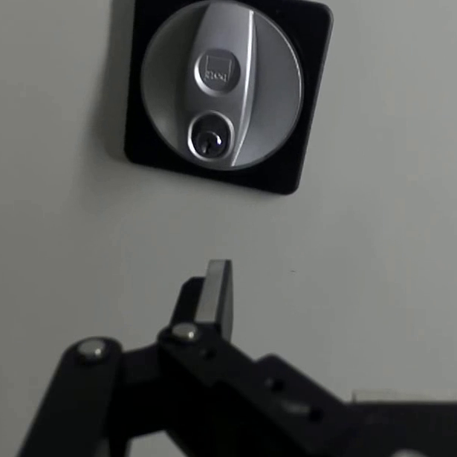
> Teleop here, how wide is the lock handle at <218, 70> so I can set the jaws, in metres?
about 0.032 metres
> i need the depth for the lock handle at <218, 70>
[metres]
about 0.228 metres
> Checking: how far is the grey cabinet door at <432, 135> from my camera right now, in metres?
about 0.243 metres
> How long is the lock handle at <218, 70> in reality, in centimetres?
about 7.4 centimetres
